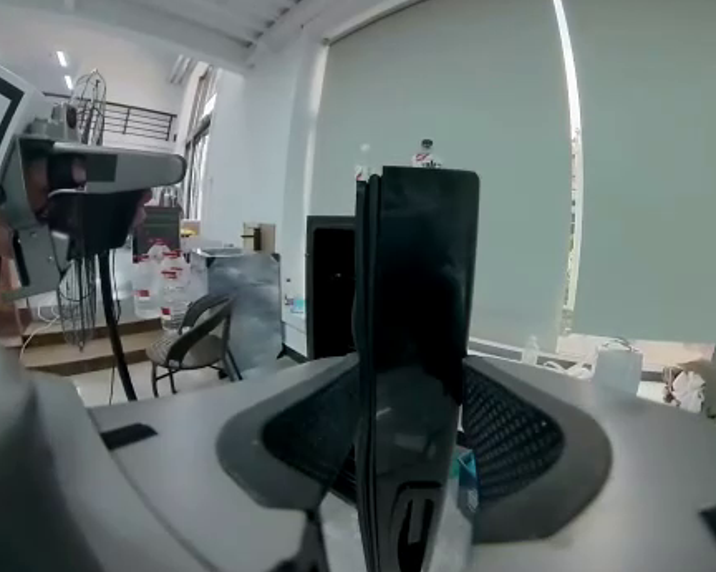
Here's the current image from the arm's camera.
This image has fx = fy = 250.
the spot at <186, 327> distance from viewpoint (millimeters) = 1473
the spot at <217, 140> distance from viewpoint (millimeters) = 2829
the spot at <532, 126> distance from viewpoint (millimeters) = 781
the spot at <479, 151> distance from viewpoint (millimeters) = 981
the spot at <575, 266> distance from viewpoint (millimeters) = 793
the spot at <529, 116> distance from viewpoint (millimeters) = 778
